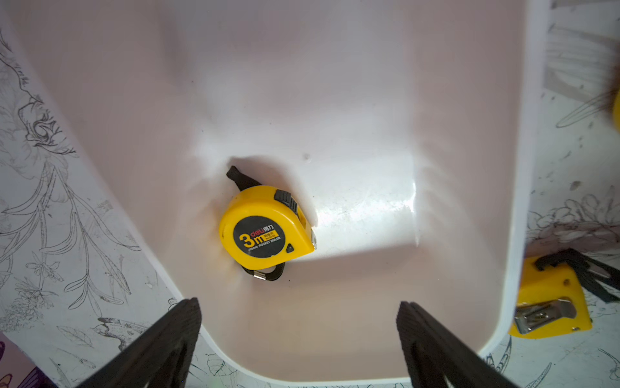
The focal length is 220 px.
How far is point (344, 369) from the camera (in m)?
0.134
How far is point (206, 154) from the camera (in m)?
0.153
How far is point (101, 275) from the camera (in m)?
0.223
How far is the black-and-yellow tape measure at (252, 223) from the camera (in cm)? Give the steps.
Actual size ≈ 5.8 cm
Endpoints: (224, 245), (291, 194)
Apparent size = √((291 - 224)² + (245 - 194)²) = 84 px
Depth = focal length · actual size / apparent size = 220 · 5.8 / 84 = 15.2 cm
